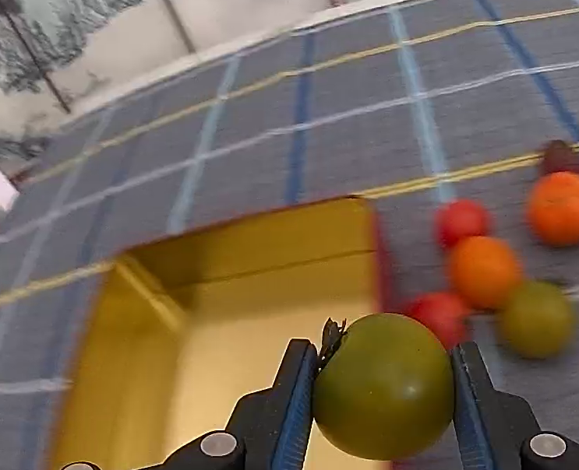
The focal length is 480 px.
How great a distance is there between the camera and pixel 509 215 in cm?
26.1

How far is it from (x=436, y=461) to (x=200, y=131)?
15.40 inches

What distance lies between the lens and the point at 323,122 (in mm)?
405

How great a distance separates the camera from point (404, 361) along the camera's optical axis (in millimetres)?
99

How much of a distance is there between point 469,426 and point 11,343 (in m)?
0.422

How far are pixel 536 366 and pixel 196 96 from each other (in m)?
0.482

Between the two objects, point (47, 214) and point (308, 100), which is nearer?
point (308, 100)

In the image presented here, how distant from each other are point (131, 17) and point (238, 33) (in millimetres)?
334

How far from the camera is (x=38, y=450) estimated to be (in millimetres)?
286

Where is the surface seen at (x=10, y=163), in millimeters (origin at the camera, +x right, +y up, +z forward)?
(-1091, 261, 1612)

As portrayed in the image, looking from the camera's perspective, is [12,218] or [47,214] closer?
[47,214]

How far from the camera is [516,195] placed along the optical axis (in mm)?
269

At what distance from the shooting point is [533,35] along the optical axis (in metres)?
0.384

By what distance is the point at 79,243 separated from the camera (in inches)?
17.18

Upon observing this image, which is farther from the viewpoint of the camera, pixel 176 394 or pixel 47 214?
pixel 47 214

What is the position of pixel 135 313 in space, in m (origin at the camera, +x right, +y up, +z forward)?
(-0.107, -0.053, 0.314)

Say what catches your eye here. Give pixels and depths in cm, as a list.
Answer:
- green tomato [383, 397]: 9.6 cm
- gold box [254, 325]: 28.4 cm

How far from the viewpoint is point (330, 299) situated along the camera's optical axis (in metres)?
0.274
